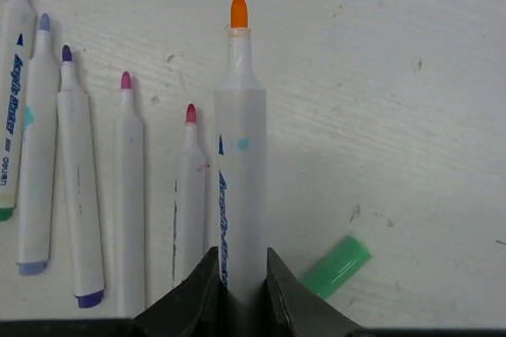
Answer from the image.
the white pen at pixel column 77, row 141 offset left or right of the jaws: left by 2.8 inches
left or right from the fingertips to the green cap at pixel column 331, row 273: right
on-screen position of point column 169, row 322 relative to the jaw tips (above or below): below
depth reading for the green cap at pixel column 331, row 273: 6.5 inches
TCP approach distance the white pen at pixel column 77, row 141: 1.7 inches
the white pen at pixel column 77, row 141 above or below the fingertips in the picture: above
